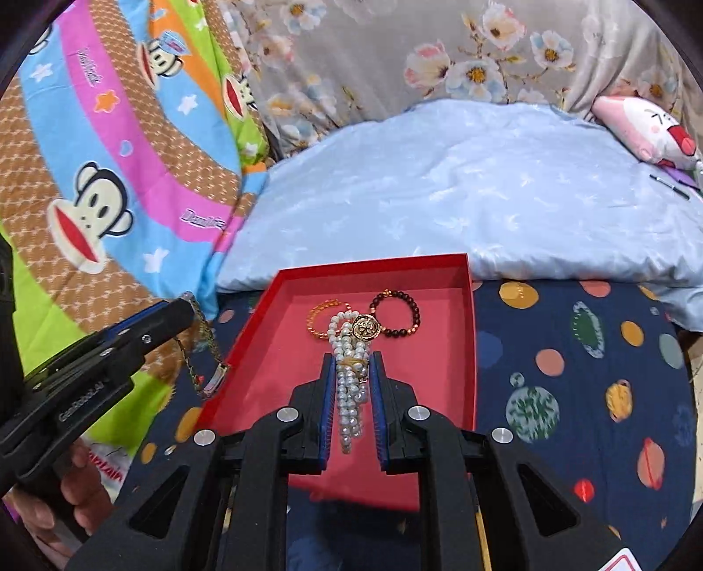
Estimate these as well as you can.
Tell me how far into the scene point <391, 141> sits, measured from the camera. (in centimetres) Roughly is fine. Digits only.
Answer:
70
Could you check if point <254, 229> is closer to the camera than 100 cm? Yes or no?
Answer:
Yes.
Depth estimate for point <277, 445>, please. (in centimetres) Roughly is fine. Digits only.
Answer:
7
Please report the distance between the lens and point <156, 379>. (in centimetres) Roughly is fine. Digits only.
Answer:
32
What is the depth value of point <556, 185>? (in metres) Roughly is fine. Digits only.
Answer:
0.34
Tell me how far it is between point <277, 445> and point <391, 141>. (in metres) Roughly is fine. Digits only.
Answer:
0.82
